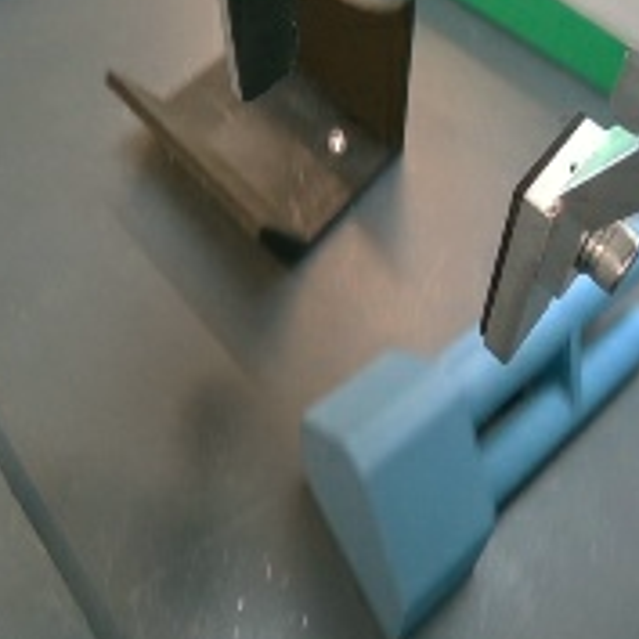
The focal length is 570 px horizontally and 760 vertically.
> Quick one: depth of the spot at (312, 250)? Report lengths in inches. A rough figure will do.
11 in.
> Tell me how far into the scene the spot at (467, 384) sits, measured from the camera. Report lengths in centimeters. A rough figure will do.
19 cm.
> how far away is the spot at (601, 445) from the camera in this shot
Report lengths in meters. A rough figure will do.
0.23 m.
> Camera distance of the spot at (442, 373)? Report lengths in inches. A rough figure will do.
7 in.
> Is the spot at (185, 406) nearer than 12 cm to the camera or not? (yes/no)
No.
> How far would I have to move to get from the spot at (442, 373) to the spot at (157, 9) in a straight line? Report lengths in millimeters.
302 mm.
